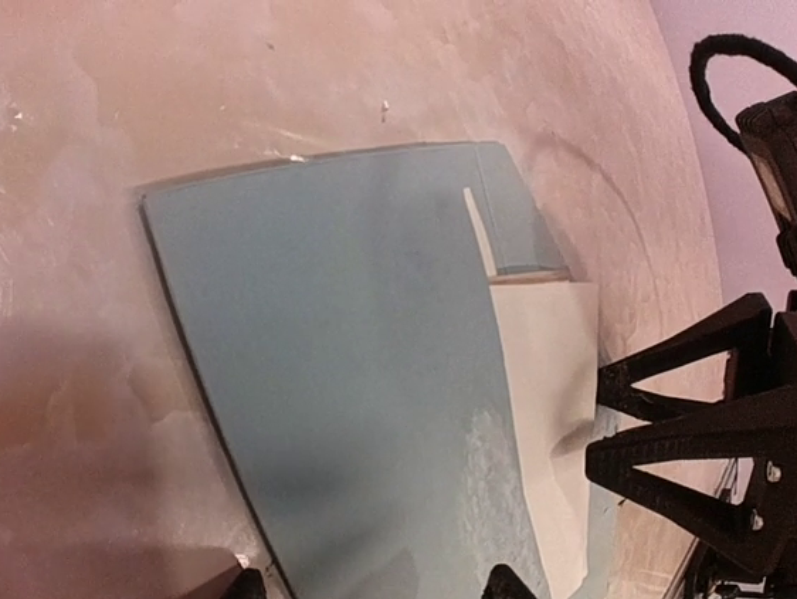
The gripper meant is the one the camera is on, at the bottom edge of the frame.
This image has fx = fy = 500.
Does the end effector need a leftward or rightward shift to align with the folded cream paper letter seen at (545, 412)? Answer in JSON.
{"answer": "right"}
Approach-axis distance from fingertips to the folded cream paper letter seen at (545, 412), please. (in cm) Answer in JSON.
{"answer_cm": 7.9}
